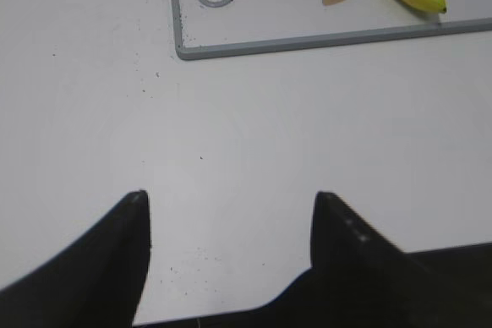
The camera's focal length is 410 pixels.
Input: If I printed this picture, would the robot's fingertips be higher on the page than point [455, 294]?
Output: yes
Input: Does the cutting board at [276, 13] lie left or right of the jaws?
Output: right
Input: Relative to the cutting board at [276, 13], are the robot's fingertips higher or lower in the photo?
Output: lower
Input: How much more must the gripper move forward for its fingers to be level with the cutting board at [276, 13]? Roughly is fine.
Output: 0.34 meters
